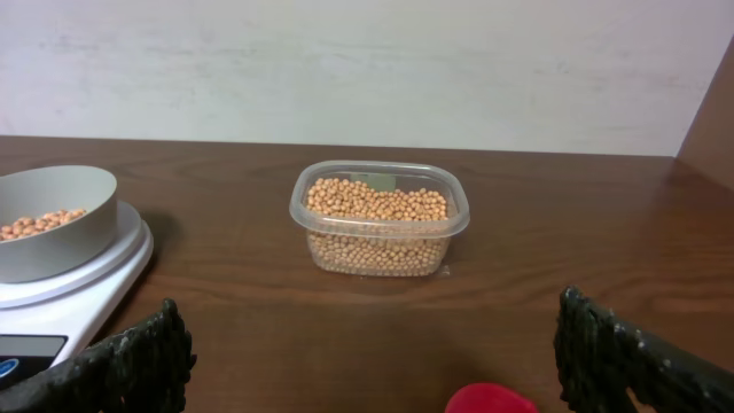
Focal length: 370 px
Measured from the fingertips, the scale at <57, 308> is 29.5 cm away.
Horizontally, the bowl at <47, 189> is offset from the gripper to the left.
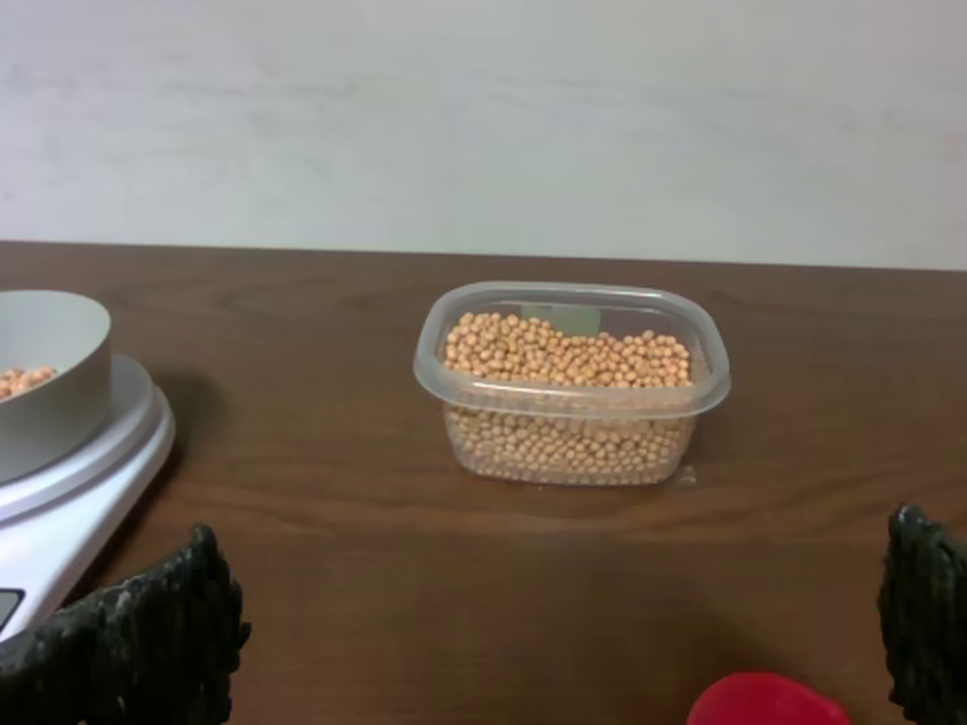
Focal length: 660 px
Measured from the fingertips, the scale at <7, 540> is 29.5 cm away.
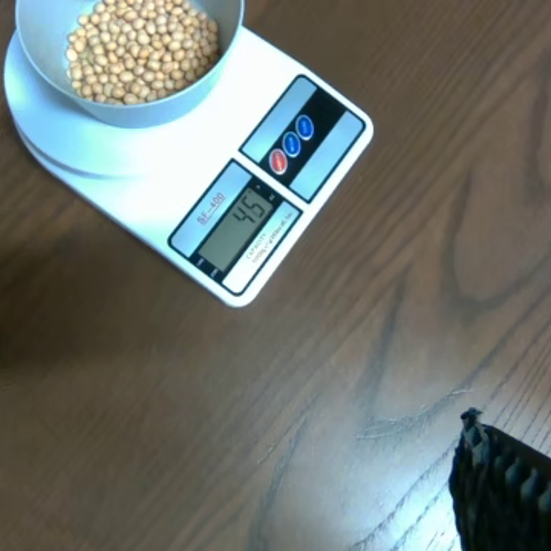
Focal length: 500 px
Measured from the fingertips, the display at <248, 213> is 22.1 cm away.
